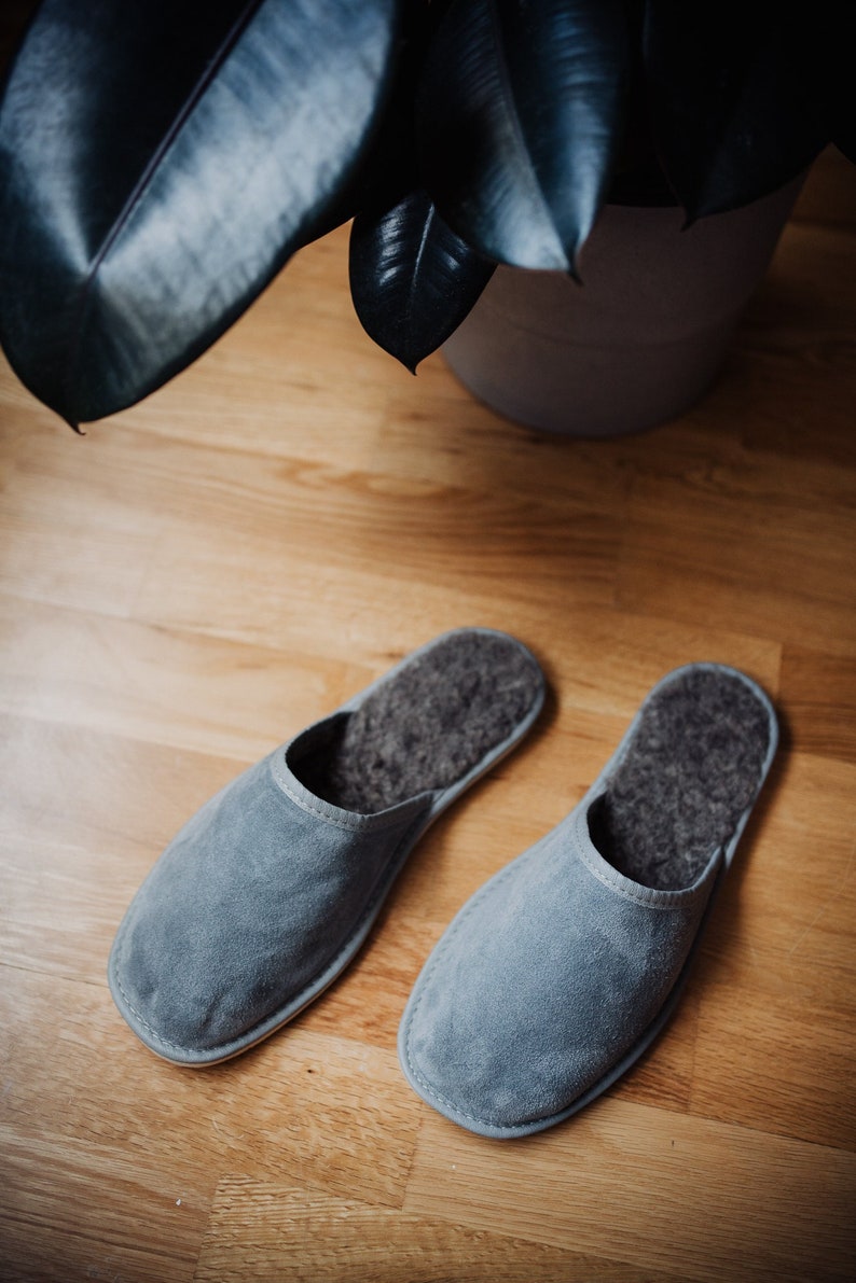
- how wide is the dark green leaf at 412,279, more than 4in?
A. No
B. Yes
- A.
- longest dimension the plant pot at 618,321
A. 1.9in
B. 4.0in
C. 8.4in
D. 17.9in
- C.
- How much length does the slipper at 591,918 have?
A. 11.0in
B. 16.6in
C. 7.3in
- A.
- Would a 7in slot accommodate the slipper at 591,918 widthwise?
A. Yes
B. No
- A.
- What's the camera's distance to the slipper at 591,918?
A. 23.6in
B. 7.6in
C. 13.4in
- A.
